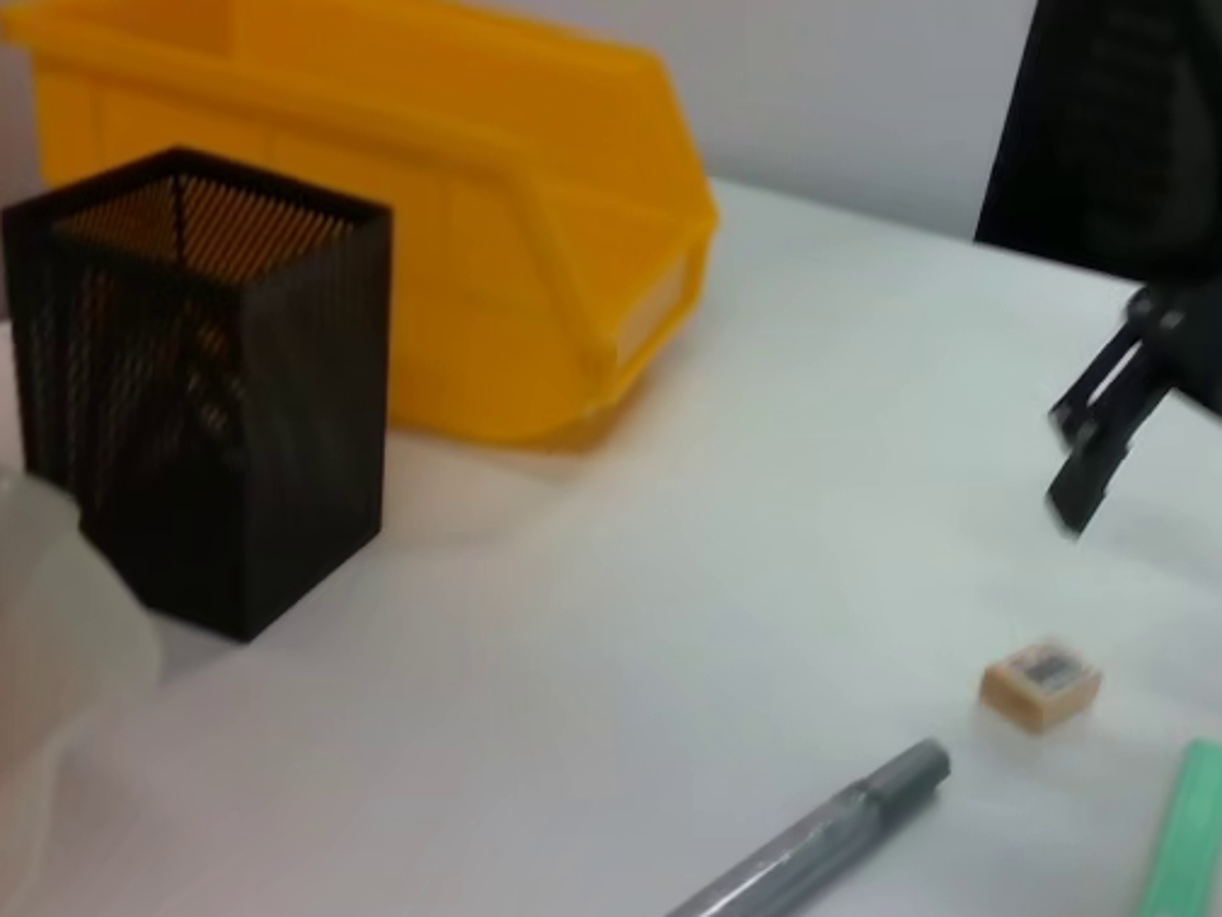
[INFO] the eraser grip opening: 2.7 cm
[INFO] the eraser camera depth: 43.0 cm
[INFO] depth to the pen holder: 36.9 cm
